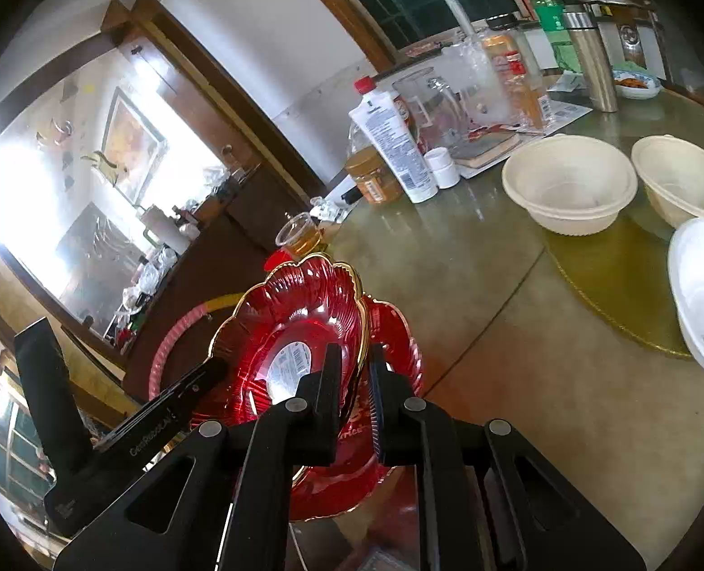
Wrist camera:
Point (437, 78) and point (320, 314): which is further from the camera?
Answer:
Point (437, 78).
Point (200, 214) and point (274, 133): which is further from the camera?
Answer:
Point (274, 133).
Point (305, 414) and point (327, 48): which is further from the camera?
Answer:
Point (327, 48).
